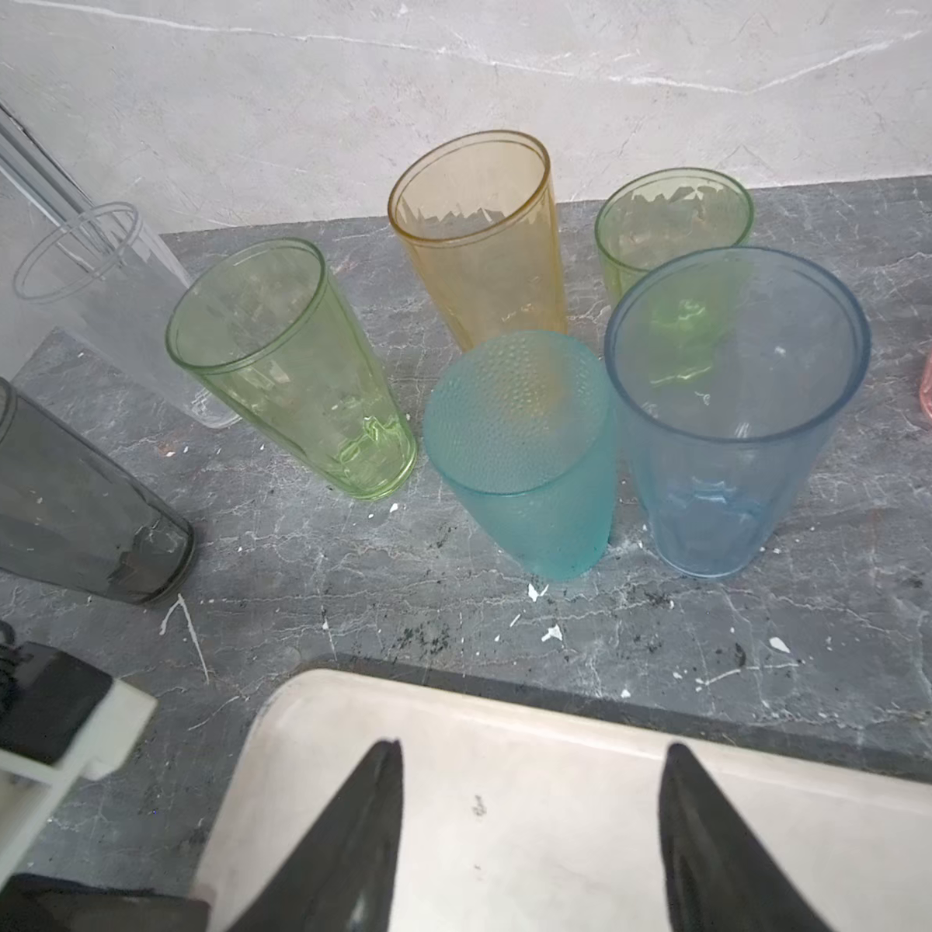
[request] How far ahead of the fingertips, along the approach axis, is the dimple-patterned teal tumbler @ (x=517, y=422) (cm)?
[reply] 13.4 cm in the pointing direction.
